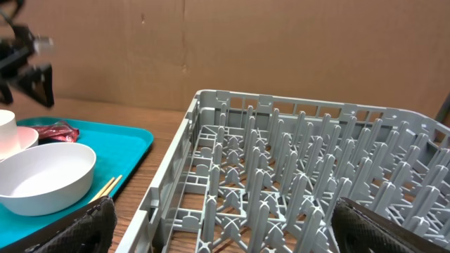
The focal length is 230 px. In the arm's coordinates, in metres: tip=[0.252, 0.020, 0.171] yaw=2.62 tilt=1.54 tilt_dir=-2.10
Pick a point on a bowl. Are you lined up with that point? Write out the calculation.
Bowl: pixel (47, 172)
Where the gripper would land, going straight down: below the picture
Offset right in the picture ≈ -0.256 m
Offset up in the picture ≈ 0.207 m
Picture right, in the arm's axes = (cos(yaw), sin(yaw)) = (cos(2.62), sin(2.62)) = (-0.867, 0.498)
Picture up, in the arm's axes = (-sin(yaw), cos(yaw)) = (-0.498, -0.867)
Move = offset right × picture right + offset up × picture up = -0.256 × (-0.867, 0.498) + 0.207 × (-0.498, -0.867) = (0.119, -0.307) m
New position = tip + move = (0.252, 0.020) + (0.119, -0.307) = (0.371, -0.287) m
Length of the move = √(0.119² + (-0.307)²) = 0.329 m
Lined up (within 0.02 m)? 0.329 ≥ 0.02, so no
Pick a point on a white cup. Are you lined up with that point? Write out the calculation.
White cup: pixel (11, 140)
Where the gripper would land, going straight down: below the picture
Offset right in the picture ≈ -0.307 m
Offset up in the picture ≈ 0.221 m
Picture right, in the arm's axes = (cos(yaw), sin(yaw)) = (cos(2.62), sin(2.62)) = (-0.867, 0.498)
Picture up, in the arm's axes = (-sin(yaw), cos(yaw)) = (-0.498, -0.867)
Move = offset right × picture right + offset up × picture up = -0.307 × (-0.867, 0.498) + 0.221 × (-0.498, -0.867) = (0.156, -0.344) m
New position = tip + move = (0.252, 0.020) + (0.156, -0.344) = (0.408, -0.324) m
Length of the move = √(0.156² + (-0.344)²) = 0.378 m
Lined up (within 0.02 m)? 0.378 ≥ 0.02, so no
